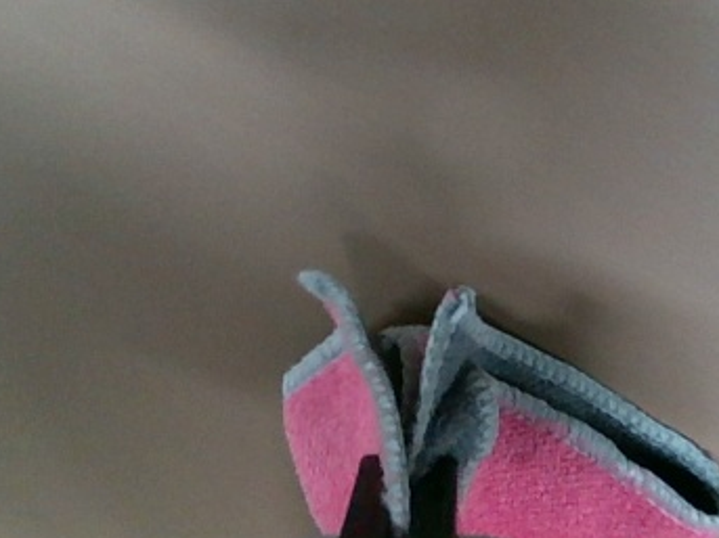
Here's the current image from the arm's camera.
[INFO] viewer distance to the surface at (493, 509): 16.7 cm
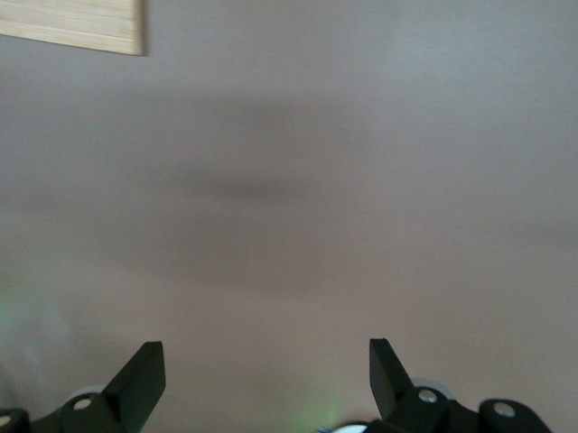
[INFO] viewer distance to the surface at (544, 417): 57.9 cm
